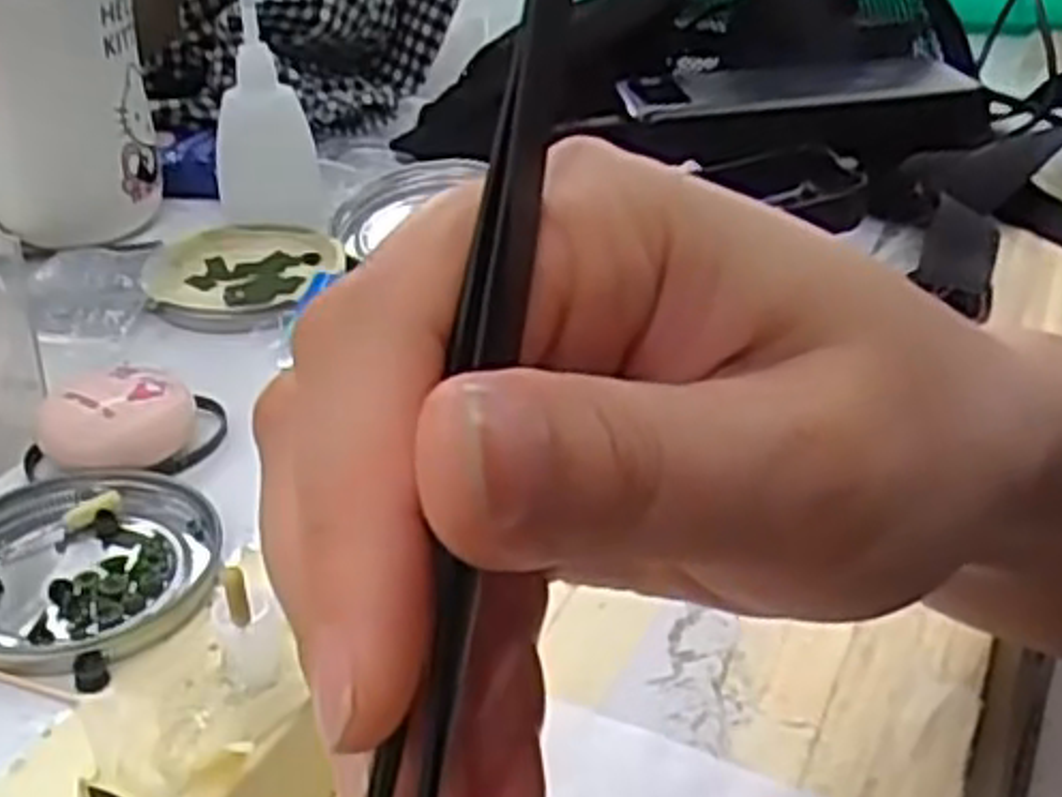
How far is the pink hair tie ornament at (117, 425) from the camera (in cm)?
38.5
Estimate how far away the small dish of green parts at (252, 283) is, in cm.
50.4
